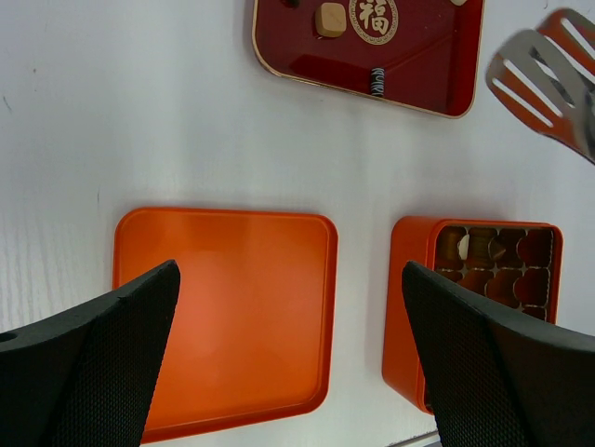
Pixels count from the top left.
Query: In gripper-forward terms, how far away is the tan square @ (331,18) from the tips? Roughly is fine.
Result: Around 0.26 m forward.
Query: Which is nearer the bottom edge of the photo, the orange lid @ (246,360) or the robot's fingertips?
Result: The orange lid @ (246,360) is closer to the bottom edge than the robot's fingertips.
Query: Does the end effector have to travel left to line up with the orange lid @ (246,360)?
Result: Yes.
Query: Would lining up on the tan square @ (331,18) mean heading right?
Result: Yes.
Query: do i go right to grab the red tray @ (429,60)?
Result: Yes.
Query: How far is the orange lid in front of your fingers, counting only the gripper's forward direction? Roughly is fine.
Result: The orange lid: 0.03 m.
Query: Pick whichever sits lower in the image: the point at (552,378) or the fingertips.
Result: In the image, the point at (552,378) appears lower than the fingertips.
